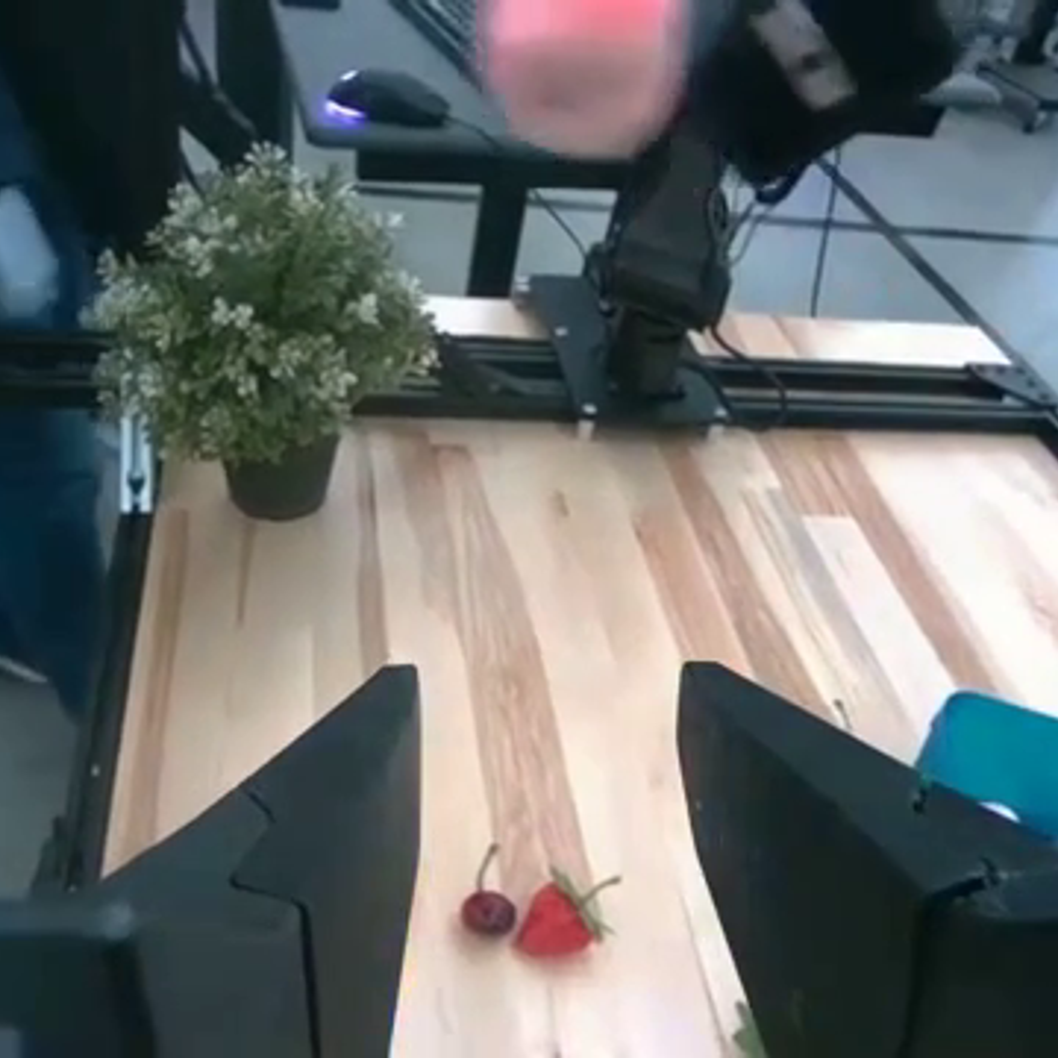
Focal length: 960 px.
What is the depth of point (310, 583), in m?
0.586
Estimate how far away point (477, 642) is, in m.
0.569
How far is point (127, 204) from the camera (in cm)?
56.9
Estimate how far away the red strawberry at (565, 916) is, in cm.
42.1
